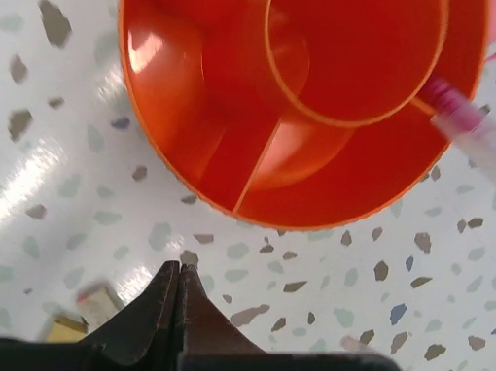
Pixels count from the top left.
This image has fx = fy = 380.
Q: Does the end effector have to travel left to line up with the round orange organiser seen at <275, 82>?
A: no
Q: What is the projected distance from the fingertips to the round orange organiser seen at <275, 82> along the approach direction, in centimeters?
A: ~2.8 centimeters
